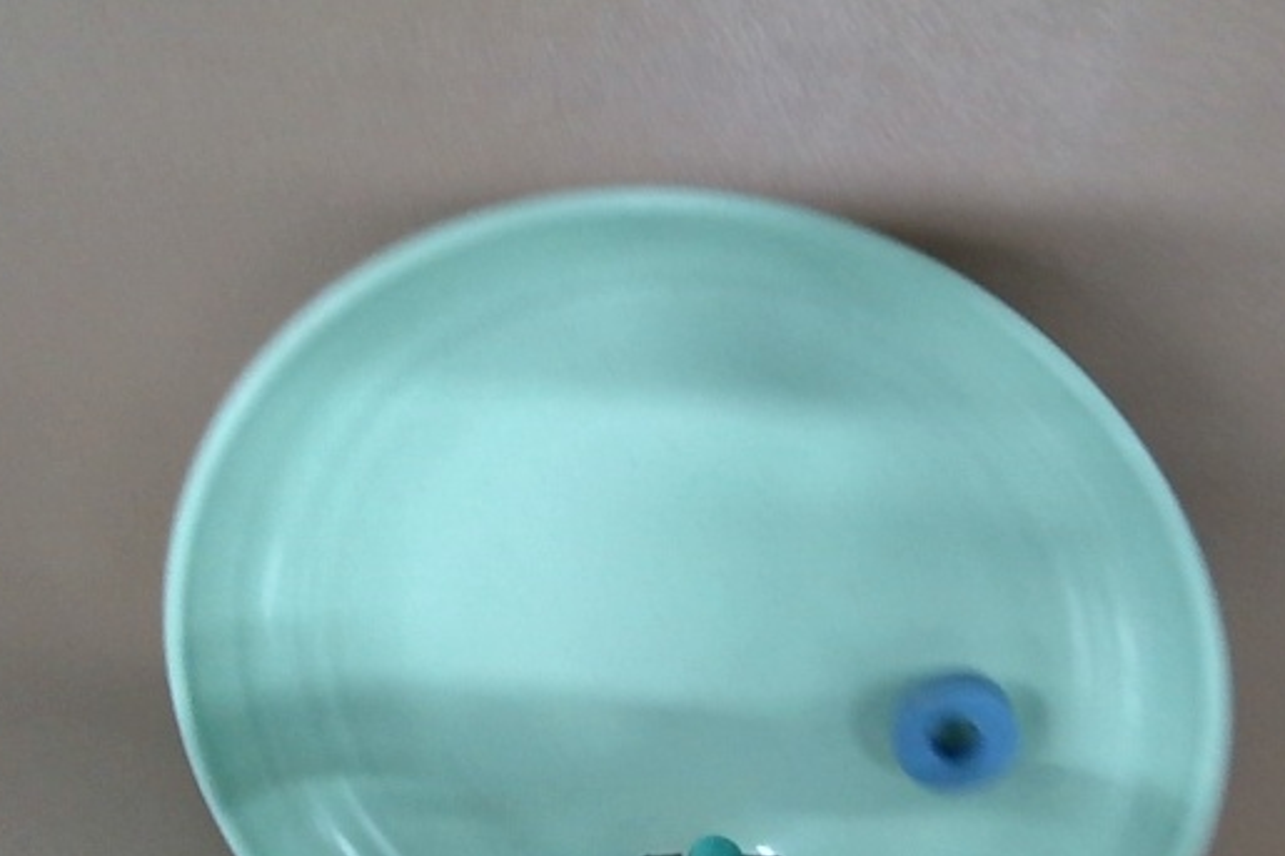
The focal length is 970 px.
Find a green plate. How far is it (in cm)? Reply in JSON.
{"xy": [587, 525], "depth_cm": 18.8}
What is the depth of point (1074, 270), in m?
0.169
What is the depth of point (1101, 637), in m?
0.180
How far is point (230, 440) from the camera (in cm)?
16.6
